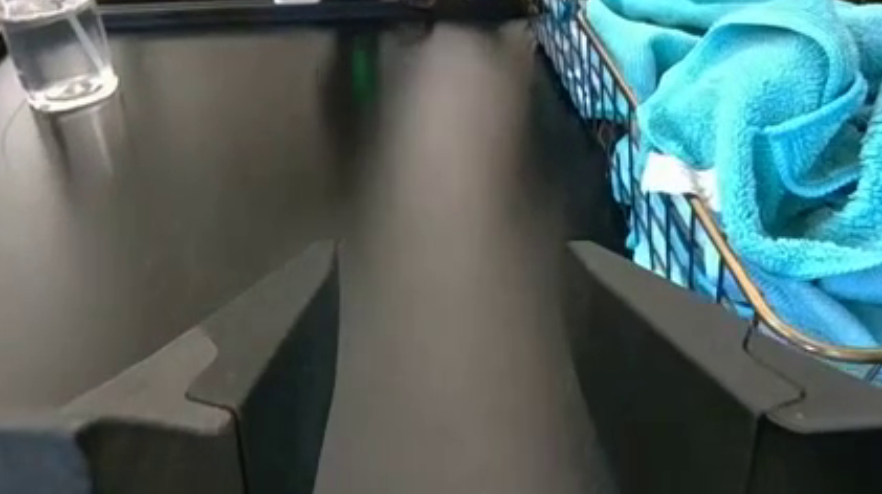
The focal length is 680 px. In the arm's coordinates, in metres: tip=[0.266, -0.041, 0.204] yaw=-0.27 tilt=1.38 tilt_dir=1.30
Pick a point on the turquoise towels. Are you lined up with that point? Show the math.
Turquoise towels: at (805, 126)
Where the gripper would land, going straight down: below the image
Gap right in the image ≈ 0.136 m
Gap up in the image ≈ 0.125 m
Image right, in the arm's axes = (cos(yaw), sin(yaw)) = (cos(-0.27), sin(-0.27)) = (0.964, -0.267)
Image up, in the arm's axes = (-sin(yaw), cos(yaw)) = (0.267, 0.964)
Move = gap right × image right + gap up × image up = 0.136 × (0.964, -0.267) + 0.125 × (0.267, 0.964) = (0.164, 0.084) m
New position = tip + move = (0.266, -0.041) + (0.164, 0.084) = (0.430, 0.043) m
Length of the move = √(0.164² + 0.084²) = 0.184 m
Lined up (within 0.02 m)? 0.184 ≥ 0.02, so no
